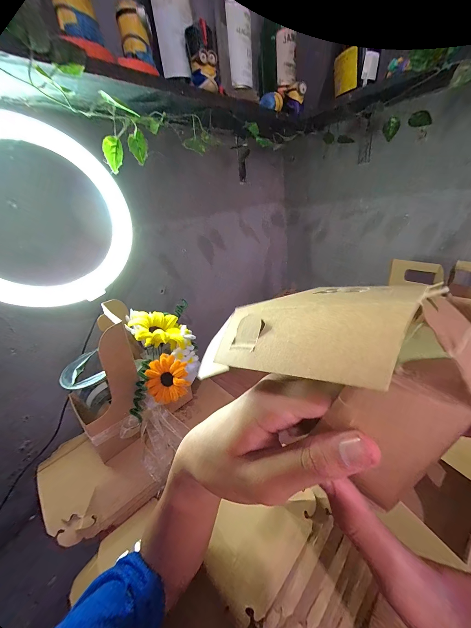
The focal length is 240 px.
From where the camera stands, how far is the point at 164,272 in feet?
1.856

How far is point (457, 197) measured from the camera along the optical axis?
1.777ft

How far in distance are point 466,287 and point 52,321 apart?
2.690ft

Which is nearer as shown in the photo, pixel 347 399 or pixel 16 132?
pixel 347 399

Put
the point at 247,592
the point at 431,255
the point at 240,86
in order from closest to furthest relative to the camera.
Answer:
the point at 247,592 < the point at 240,86 < the point at 431,255

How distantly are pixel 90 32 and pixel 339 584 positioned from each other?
0.678 m

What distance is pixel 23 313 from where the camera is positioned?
37.1 centimetres

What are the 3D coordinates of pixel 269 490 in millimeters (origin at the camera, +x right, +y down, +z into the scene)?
(16, 86, 115)

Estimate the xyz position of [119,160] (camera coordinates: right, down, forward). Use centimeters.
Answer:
(-17.1, -22.7, 34.8)

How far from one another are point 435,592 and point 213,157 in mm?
696

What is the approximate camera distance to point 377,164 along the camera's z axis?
62.3cm

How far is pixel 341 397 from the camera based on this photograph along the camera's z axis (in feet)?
0.328

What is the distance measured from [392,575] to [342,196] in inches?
31.54

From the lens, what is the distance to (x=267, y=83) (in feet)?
2.088

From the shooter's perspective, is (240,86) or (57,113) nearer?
(57,113)

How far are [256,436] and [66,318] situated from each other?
43.1 centimetres

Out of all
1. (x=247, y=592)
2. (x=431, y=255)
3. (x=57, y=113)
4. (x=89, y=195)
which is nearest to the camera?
(x=247, y=592)

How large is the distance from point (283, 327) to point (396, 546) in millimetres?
112

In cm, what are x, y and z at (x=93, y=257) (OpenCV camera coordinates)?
(-35.5, -14.2, 59.0)

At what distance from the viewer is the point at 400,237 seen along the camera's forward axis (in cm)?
63.6

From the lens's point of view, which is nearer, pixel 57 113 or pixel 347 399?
pixel 347 399

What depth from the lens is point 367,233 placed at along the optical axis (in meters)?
0.693

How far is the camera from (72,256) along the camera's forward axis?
20.43 inches
